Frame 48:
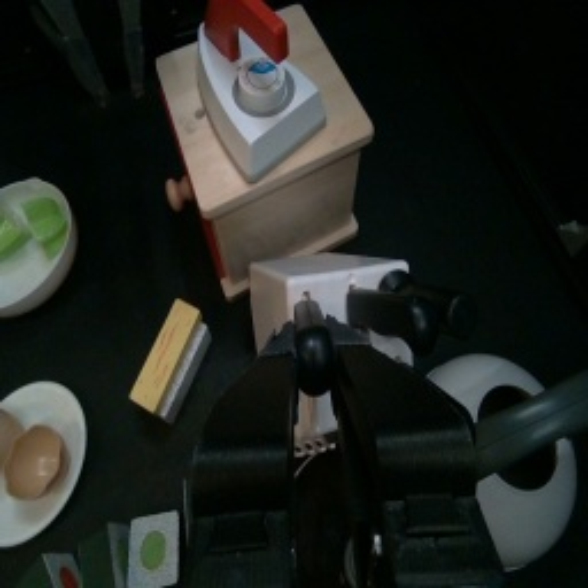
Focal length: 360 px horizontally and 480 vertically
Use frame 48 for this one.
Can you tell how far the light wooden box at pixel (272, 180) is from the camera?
~268 millimetres
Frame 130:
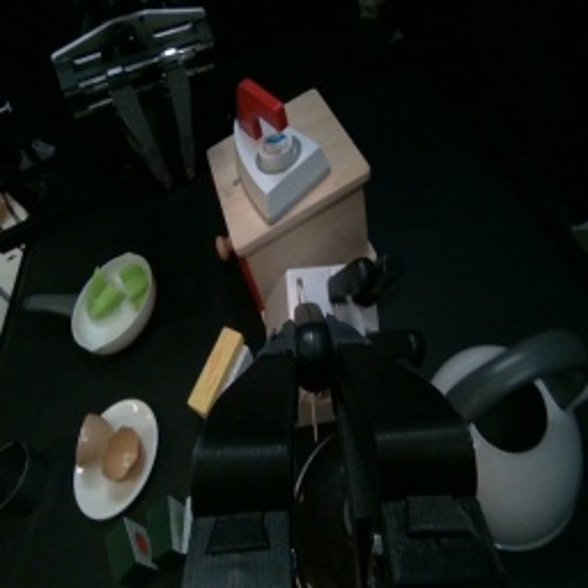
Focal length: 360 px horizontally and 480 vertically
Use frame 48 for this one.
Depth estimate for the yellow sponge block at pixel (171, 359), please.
~303 millimetres
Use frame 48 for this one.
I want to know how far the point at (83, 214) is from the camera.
~417 millimetres
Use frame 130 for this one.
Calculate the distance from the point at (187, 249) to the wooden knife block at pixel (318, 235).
~265 millimetres
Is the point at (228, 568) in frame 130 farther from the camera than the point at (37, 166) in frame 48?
No
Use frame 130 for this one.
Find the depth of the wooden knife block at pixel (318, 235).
~377 millimetres
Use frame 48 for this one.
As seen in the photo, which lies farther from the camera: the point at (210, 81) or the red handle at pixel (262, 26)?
The point at (210, 81)
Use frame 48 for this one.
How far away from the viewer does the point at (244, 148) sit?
~254 millimetres
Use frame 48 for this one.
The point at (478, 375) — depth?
~254 millimetres
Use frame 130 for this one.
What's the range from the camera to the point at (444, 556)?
~67 millimetres
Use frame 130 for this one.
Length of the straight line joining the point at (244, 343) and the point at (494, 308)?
~277 millimetres
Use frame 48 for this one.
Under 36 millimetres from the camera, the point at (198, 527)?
No
